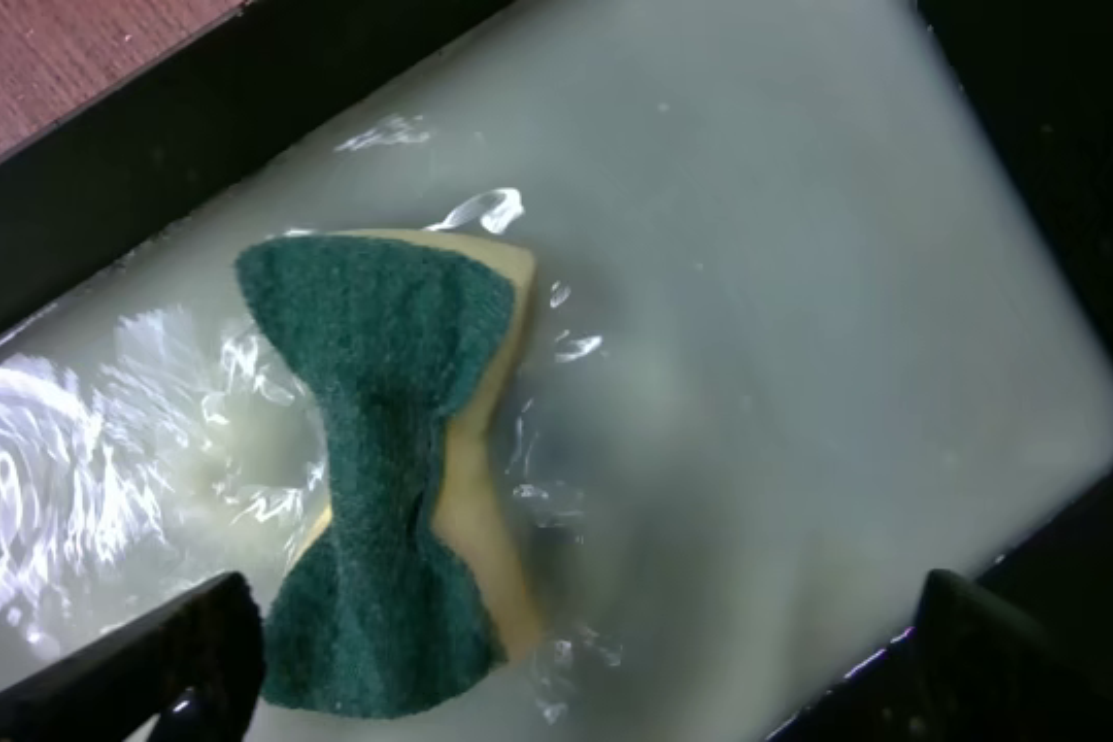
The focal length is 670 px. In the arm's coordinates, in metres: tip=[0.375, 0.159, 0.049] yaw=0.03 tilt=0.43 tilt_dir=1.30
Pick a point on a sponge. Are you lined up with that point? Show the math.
Sponge: pixel (388, 310)
Going straight down, the gripper lands at: (549, 511)
Error right in the picture ≈ -0.031 m
Error up in the picture ≈ 0.043 m
Picture right, in the arm's axes = (cos(yaw), sin(yaw)) = (cos(0.03), sin(0.03)) = (1.000, 0.030)
Picture up, in the arm's axes = (-sin(yaw), cos(yaw)) = (-0.030, 1.000)
Move = error right · picture right + error up · picture up = -0.031 · (1.000, 0.030) + 0.043 · (-0.030, 1.000) = (-0.032, 0.042) m
Target = tip + move = (0.375, 0.159) + (-0.032, 0.042) = (0.343, 0.201) m
Distance to move = √((-0.032)² + 0.042²) = 0.053 m
Lined up (within 0.02 m)? 0.053 ≥ 0.02, so no
